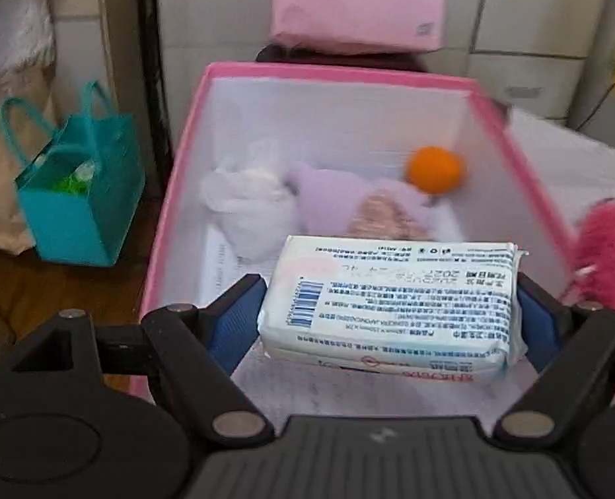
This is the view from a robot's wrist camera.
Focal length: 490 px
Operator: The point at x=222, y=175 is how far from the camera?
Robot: 33.1 centimetres
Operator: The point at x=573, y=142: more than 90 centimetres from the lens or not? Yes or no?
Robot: No
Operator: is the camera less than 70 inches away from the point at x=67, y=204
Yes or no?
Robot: Yes
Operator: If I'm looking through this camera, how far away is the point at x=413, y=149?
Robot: 38.7 centimetres
